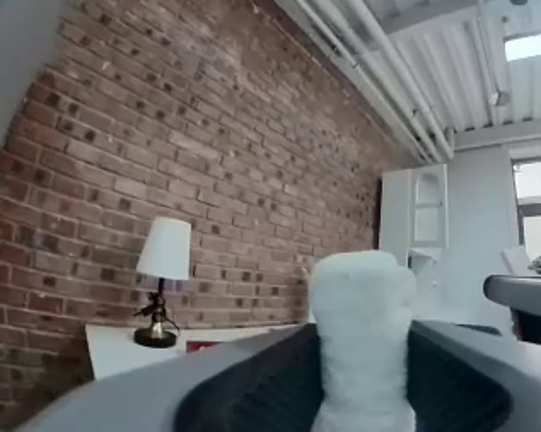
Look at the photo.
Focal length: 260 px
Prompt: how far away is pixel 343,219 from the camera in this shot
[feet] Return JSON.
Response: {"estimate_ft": 5.6}

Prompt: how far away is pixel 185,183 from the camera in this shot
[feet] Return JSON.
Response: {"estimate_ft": 3.4}

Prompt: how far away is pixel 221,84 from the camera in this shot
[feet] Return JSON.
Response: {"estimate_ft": 3.8}

